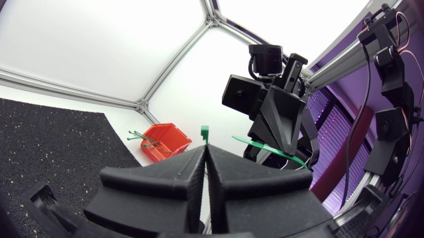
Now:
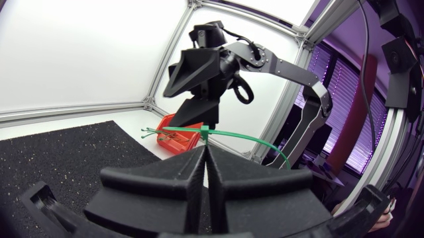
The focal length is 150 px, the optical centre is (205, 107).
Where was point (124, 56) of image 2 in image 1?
[131, 54]
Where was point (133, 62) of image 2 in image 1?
[138, 62]
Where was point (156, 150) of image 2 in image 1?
[138, 154]
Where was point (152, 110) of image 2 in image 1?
[143, 114]
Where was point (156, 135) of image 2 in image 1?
[141, 140]
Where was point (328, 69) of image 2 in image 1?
[323, 113]
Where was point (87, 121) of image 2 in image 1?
[79, 107]
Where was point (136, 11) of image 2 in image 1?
[155, 14]
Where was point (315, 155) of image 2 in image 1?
hidden
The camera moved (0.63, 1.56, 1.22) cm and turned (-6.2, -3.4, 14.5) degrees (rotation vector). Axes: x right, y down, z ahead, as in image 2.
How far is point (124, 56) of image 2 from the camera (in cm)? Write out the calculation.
Match in image 1: (131, 54)
Lens distortion: too large to triangulate
Estimated depth: about 60.8 cm
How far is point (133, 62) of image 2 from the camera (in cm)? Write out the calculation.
Match in image 1: (138, 62)
Lens distortion: too large to triangulate
Estimated depth: about 68.0 cm
